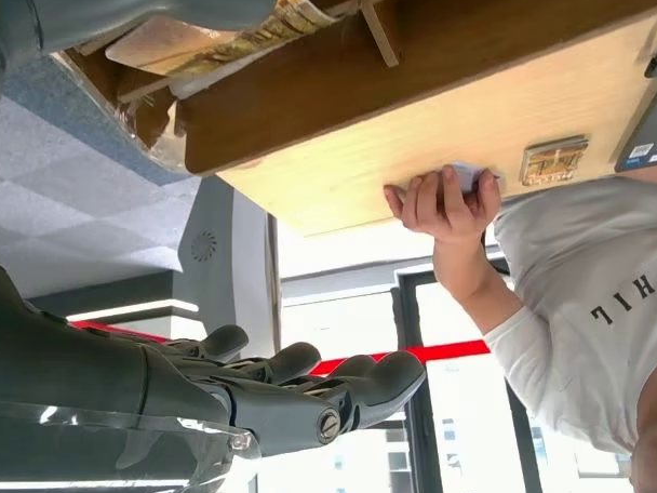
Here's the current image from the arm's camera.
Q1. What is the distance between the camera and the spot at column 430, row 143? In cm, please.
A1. 46.3 centimeters

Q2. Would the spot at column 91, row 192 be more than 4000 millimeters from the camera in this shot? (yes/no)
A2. no

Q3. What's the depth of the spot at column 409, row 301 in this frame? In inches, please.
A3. 142.8 inches

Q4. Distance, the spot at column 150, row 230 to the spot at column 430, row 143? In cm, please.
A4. 232.2 centimeters

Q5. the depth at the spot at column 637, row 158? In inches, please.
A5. 20.0 inches

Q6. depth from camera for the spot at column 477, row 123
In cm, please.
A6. 43.7 centimeters

